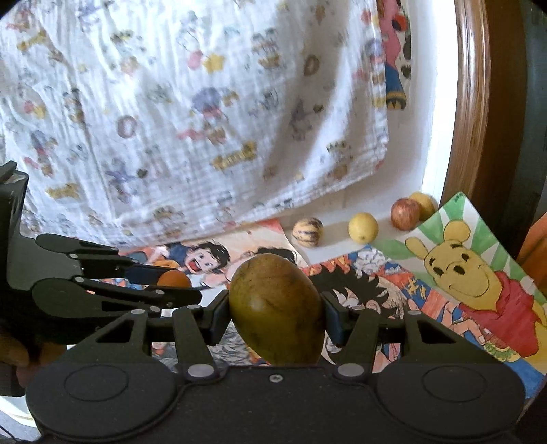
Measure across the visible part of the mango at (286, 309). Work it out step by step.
Real size ≈ 4.5 cm
Endpoints: (230, 311), (322, 308)
Size in pixels = √((322 − 230)² + (311 − 308)²) = 92 px
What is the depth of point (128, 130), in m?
0.306
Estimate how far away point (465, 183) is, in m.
0.414
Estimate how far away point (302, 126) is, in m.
0.395
